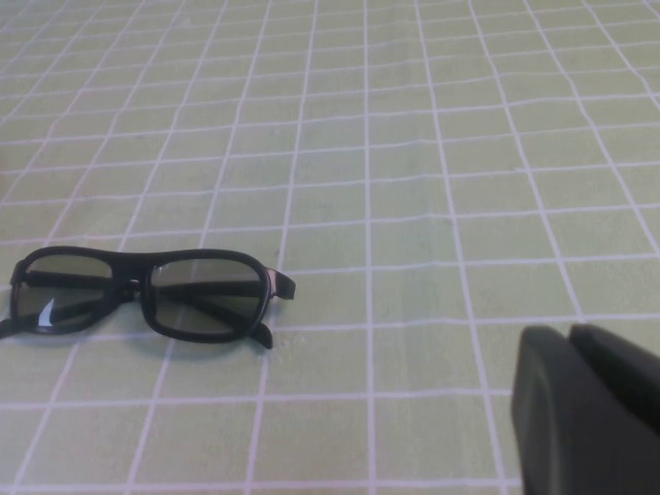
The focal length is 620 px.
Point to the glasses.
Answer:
(156,294)

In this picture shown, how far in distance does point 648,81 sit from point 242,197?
11.79 inches

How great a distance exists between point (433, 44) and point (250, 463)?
1.310 feet

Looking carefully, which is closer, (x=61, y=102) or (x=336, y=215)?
(x=336, y=215)

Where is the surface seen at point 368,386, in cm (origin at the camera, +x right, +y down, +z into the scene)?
(1.8, 5.6, 28.1)

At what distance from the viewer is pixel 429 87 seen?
0.478 m

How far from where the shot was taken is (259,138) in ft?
1.473

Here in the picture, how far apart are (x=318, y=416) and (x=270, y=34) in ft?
1.372

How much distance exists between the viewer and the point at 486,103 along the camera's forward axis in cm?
45.1

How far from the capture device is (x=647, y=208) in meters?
0.350

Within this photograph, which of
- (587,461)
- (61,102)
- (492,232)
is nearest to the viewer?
(587,461)

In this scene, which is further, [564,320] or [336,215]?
[336,215]

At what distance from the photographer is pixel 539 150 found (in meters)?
0.402

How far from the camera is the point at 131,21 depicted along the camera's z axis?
63.7 cm

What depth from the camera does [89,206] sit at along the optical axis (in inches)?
16.03

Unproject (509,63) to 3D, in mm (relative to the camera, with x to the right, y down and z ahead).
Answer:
(142, -154, 492)

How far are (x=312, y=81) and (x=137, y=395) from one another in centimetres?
30.6

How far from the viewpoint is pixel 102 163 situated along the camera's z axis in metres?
0.444
